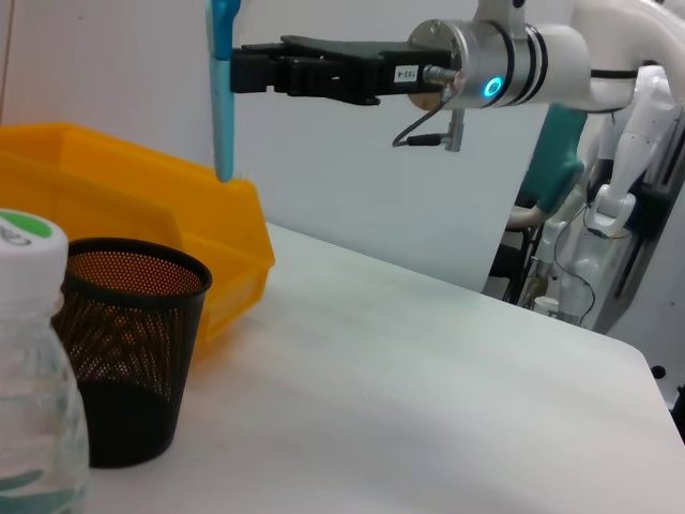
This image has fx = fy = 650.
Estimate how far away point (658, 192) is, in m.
1.88
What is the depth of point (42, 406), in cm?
16.8
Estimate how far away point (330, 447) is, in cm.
42.5
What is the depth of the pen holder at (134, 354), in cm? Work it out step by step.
Actual span ≈ 13.0 cm
Opposite edges: (96, 467), (145, 242)
Span in pixels = √((145 − 96)² + (467 − 242)²) = 230 px
Depth = focal length × actual span / span in pixels = 650 × 13.0 / 230 = 36.7 cm
